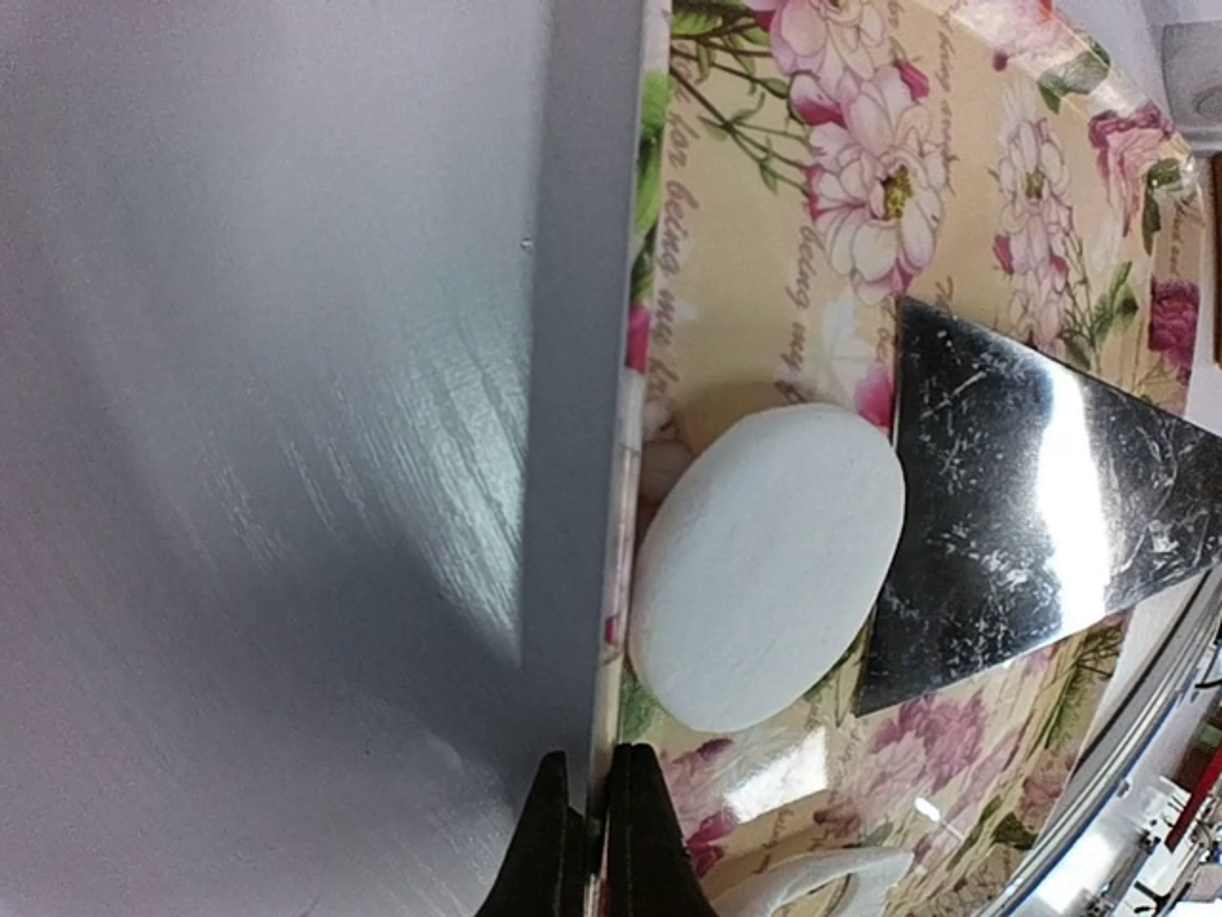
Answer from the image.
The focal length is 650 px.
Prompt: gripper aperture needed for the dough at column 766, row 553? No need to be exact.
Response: 5 centimetres

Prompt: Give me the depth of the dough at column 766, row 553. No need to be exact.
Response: 9 centimetres

